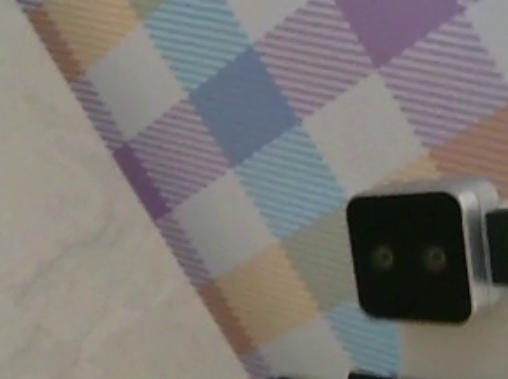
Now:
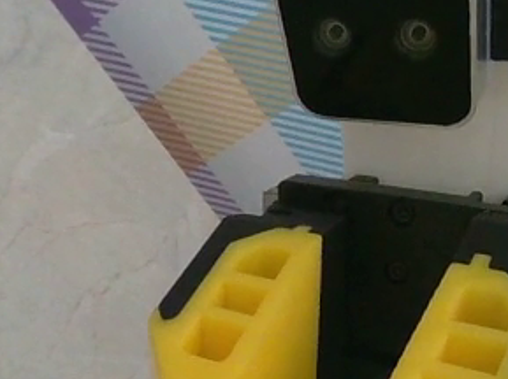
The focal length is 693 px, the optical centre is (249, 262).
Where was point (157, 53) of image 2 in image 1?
[222, 243]
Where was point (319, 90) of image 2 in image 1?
moved
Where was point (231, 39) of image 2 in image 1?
[292, 236]
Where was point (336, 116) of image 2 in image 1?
moved
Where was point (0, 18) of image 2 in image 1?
[89, 203]
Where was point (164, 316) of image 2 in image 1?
moved
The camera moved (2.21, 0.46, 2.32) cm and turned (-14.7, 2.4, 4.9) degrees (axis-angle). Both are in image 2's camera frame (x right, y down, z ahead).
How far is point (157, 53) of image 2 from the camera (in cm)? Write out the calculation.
In image 1: (222, 243)
Lens distortion: small
Corrected for the turn = (222, 243) rotated by (14.7, -2.4, -4.9) degrees = (182, 63)
Shift in x = 182 − 157 = 25 px
Pixels from centre = 182 − 249 = -67 px
Depth = (focal length × move right − pixels from centre × move ahead) ÷ shift = (693 × 2.21 − (-67) × 2.32) ÷ 25 = (1531.53 − (-155.44)) ÷ 25 = 1686.97 ÷ 25 = 67.5 cm
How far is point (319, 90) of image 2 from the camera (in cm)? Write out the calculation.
In image 1: it moved, so can't triangulate
Depth ≈ 16.1 cm
